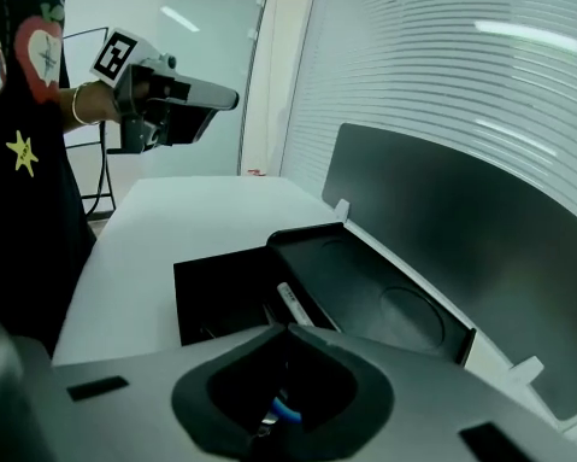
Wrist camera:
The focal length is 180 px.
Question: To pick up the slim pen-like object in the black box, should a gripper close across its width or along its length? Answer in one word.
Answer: Width

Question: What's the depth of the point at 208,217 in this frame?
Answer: about 39.3 centimetres

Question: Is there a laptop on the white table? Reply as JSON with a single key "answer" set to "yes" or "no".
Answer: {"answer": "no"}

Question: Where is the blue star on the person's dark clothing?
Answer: The star is yellow, not blue.

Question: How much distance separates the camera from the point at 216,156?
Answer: about 148.9 centimetres

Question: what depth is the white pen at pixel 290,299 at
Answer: about 18.6 centimetres

